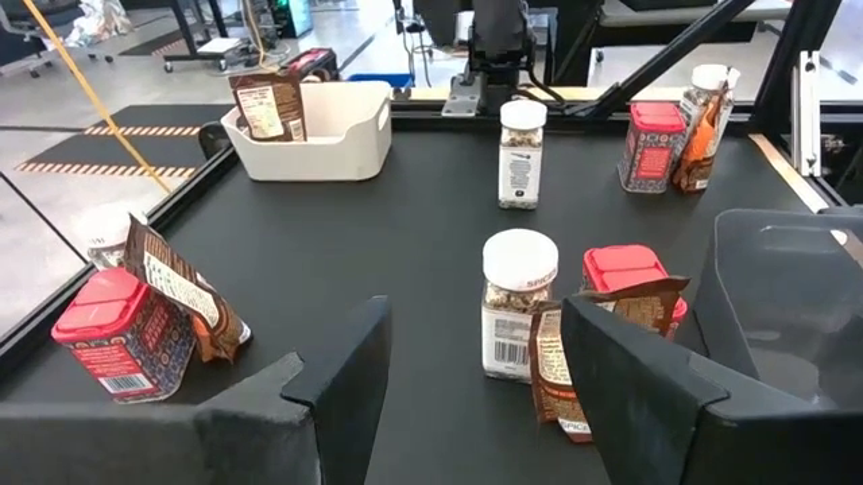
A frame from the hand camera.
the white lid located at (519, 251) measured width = 4 cm
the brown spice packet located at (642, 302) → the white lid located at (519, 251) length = 7 cm
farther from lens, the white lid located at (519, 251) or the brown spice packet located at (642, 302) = the white lid
